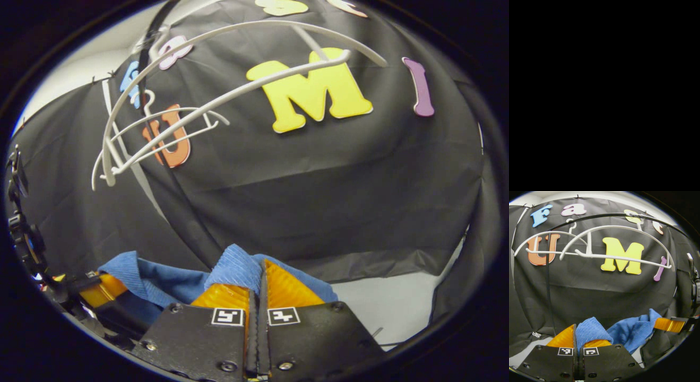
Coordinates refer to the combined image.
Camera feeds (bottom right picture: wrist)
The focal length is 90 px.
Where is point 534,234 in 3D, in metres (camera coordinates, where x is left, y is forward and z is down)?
(0.478, 0.363, -0.472)

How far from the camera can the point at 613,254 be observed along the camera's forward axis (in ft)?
1.831

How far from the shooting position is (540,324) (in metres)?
0.641

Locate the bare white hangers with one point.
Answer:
(595, 244)

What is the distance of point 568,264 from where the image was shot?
525 millimetres

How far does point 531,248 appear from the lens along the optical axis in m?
0.394

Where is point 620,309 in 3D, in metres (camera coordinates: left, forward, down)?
(-0.159, 0.743, 0.236)

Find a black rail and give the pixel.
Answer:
(611, 215)

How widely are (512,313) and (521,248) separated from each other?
0.675 meters

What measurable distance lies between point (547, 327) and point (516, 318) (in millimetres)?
378

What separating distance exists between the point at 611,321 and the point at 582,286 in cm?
48.6

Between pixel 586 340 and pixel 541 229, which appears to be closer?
pixel 586 340

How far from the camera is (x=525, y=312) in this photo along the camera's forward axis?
1.816ft

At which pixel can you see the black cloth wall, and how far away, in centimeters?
(584, 289), 60.7 centimeters

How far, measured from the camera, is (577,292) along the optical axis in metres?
0.606

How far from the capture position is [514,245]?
0.994ft

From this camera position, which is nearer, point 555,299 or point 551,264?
point 551,264

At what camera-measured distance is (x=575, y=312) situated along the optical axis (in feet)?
2.181

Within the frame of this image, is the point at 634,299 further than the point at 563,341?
Yes

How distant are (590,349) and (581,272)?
55.9 centimetres
